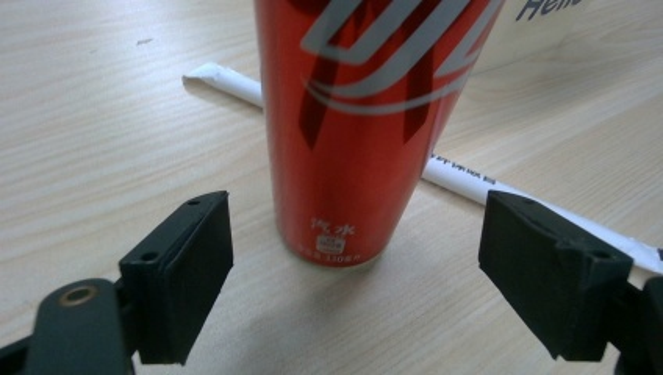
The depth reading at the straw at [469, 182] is 174 mm.
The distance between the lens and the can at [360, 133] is 85 mm.
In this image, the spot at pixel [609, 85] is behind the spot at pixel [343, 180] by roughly 153 mm.
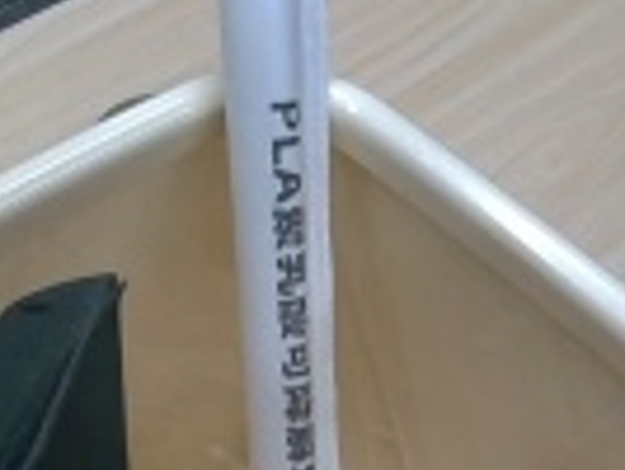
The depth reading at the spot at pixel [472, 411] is 203 mm.
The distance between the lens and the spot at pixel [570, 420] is 181 mm.
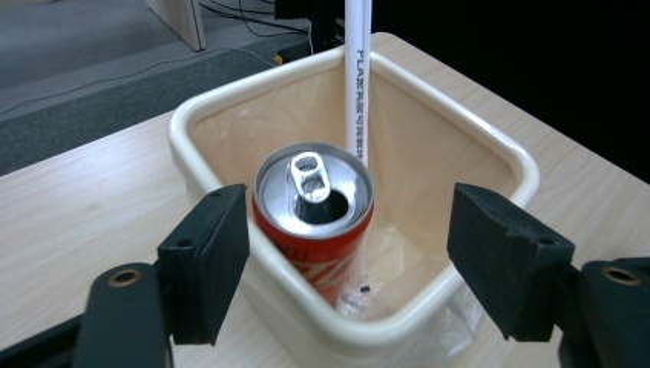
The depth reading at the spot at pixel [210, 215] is 81 mm.
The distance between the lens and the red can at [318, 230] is 138 mm.
